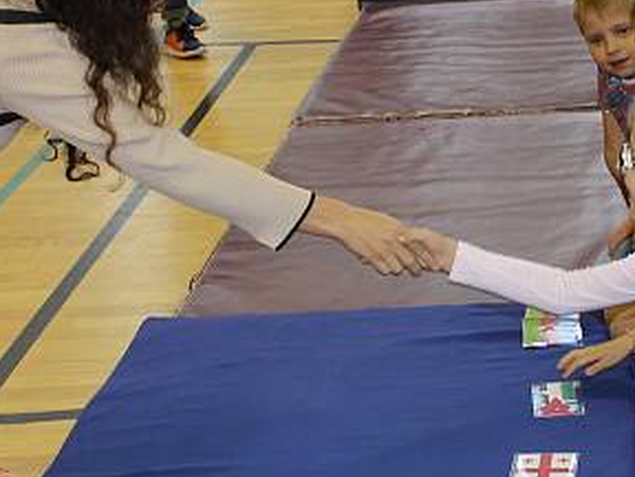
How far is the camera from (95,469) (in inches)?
139

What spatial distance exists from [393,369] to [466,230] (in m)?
1.01

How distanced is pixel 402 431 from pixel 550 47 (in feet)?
11.1

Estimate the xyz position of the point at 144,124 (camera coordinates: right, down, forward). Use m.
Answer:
(-0.33, -0.22, 3.22)

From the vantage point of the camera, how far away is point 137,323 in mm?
4942

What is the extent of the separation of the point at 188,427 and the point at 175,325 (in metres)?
0.62

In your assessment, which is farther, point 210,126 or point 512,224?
point 210,126

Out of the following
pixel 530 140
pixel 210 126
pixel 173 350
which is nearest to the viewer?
pixel 173 350

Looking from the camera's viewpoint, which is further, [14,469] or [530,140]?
[530,140]

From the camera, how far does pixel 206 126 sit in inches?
266

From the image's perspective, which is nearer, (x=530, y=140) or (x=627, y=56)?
(x=627, y=56)

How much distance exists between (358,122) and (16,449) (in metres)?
2.11

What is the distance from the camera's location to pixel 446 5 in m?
7.42

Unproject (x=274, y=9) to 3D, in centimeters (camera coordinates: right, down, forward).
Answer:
(-22, -121, 870)

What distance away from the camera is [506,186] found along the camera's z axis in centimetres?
507

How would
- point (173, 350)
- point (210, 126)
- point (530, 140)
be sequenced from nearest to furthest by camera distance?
point (173, 350), point (530, 140), point (210, 126)

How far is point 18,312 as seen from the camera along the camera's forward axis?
5.12 metres

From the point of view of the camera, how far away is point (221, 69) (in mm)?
7651

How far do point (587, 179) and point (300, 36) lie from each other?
3.30m

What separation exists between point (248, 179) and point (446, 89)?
9.65ft

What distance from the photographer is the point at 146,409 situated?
3.77 metres

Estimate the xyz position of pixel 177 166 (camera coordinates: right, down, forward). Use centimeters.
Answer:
(-27, -14, 327)

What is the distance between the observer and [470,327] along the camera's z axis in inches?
157
